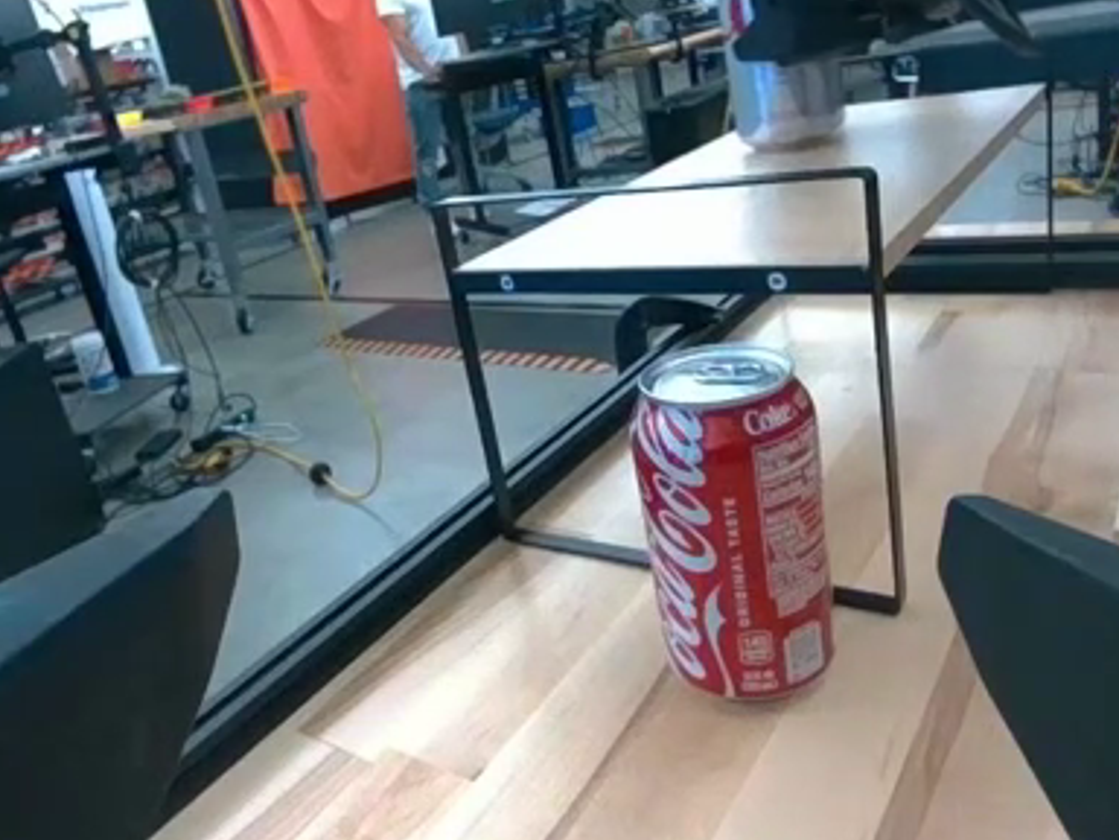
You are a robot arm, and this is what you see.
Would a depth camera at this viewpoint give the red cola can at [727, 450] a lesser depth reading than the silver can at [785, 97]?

Yes

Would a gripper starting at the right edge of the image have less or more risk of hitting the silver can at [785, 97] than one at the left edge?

More

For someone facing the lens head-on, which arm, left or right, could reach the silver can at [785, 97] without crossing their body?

Left

